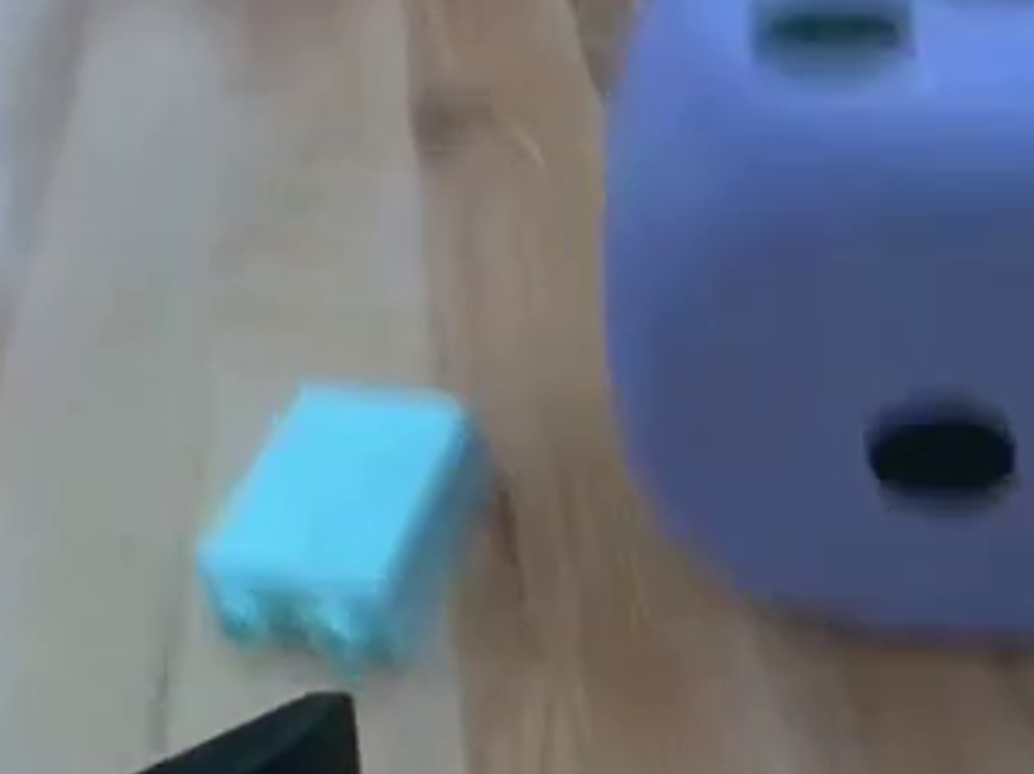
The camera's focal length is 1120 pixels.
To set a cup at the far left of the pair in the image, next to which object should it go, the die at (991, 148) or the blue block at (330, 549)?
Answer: the blue block
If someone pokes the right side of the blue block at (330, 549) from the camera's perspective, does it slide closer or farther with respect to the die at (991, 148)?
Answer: farther
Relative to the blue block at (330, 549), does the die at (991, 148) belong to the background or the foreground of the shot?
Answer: the foreground
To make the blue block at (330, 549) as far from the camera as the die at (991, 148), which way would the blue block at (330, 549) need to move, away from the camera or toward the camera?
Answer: toward the camera
